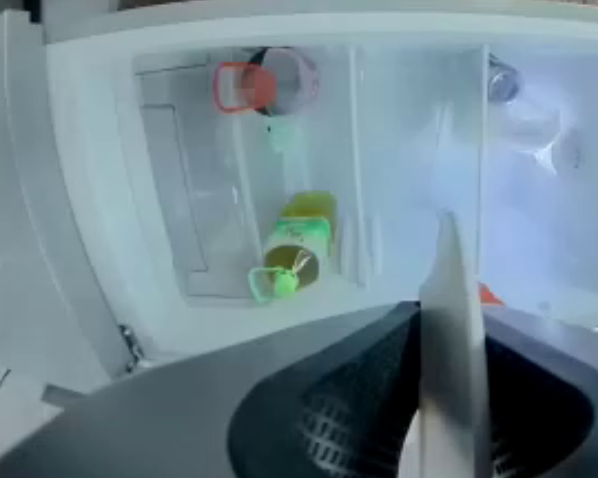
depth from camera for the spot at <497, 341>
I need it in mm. Maybe 80 mm.
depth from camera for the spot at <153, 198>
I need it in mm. Maybe 547 mm.
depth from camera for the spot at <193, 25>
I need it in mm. Maybe 307 mm.
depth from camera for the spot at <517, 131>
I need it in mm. Maybe 504 mm.
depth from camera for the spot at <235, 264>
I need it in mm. Maybe 598 mm.
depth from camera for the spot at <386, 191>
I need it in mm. Maybe 808 mm.
